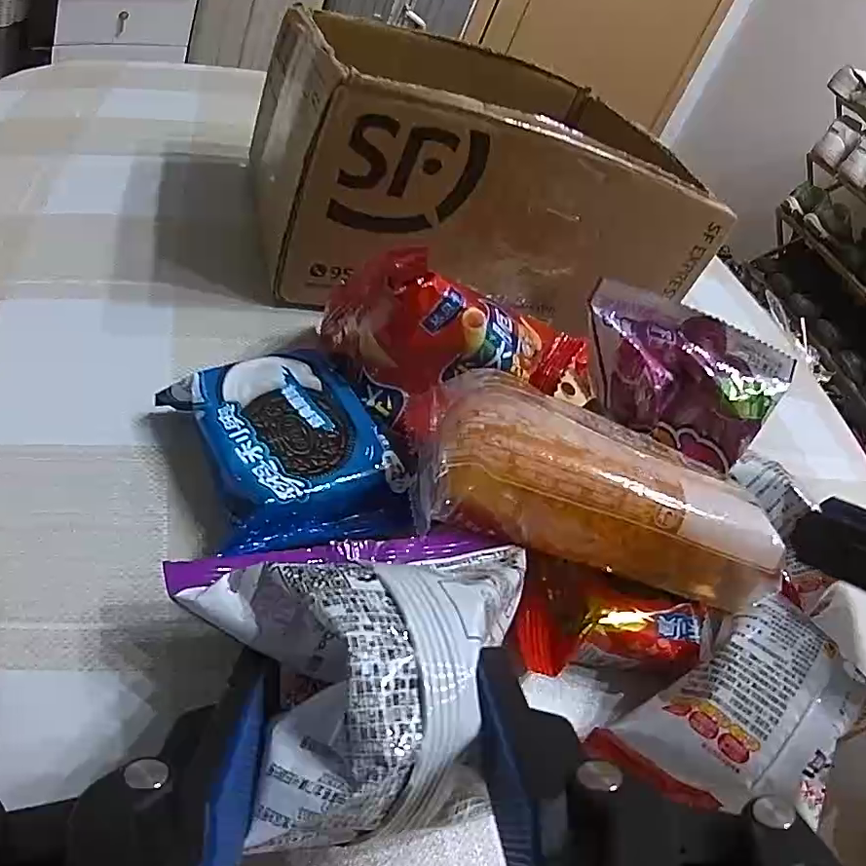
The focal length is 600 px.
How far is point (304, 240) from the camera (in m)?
0.24
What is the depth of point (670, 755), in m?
0.15
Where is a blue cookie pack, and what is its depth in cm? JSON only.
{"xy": [306, 469], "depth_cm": 18.1}
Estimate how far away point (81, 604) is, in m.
0.16
